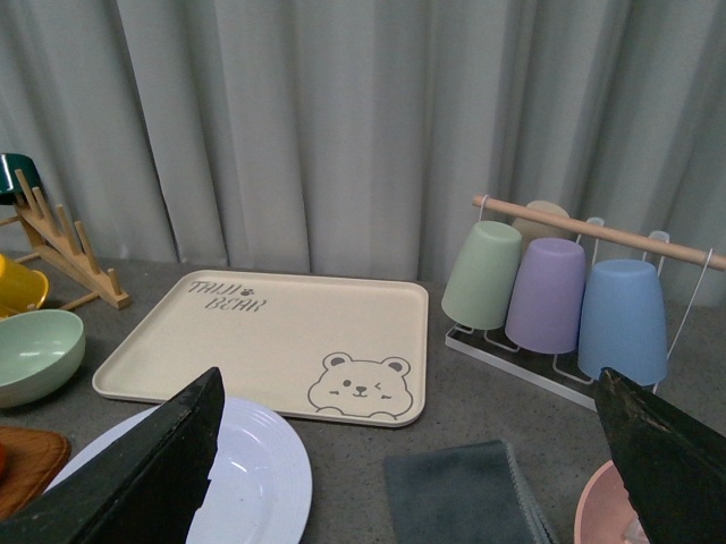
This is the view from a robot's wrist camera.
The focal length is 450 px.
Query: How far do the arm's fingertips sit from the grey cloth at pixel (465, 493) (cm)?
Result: Around 34.3 cm to the grey cloth at pixel (465, 493).
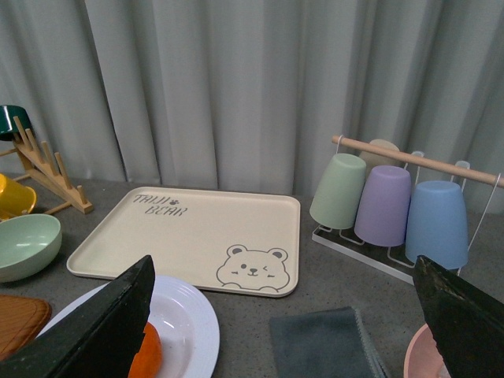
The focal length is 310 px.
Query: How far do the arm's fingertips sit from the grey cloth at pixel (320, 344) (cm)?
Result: Around 34.1 cm to the grey cloth at pixel (320, 344).
